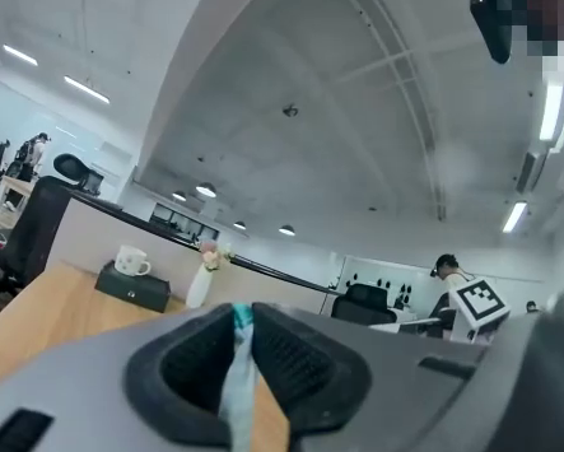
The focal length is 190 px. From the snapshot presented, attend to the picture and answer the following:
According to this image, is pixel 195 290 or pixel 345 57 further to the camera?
pixel 345 57

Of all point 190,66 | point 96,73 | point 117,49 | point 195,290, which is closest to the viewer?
point 195,290

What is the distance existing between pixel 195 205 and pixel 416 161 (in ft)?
21.67

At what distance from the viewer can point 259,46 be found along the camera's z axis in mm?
1910

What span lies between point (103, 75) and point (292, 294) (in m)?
5.53

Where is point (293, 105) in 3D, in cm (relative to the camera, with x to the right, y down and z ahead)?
(18.9, -146.1, 210.6)

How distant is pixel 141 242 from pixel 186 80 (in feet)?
4.44

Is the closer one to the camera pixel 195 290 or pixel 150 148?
pixel 195 290

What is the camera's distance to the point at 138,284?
0.49 meters

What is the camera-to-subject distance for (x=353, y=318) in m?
1.45

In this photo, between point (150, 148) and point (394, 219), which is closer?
point (150, 148)

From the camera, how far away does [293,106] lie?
2.10 meters

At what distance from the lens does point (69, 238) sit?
1.383 feet

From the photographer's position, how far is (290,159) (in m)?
4.14

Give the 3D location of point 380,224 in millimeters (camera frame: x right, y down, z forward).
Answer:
(2534, -7, 4883)

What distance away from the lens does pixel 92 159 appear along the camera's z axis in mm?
2833

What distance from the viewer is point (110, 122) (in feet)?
9.90

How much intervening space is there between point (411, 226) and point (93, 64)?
8158 mm

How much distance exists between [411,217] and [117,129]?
7.47m

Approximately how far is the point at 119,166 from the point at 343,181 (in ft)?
17.47

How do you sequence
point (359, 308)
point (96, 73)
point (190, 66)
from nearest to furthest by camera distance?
point (190, 66) < point (359, 308) < point (96, 73)

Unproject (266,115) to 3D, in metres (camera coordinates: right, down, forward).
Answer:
(-0.211, -1.968, 3.098)

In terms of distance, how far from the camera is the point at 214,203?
672.1 centimetres
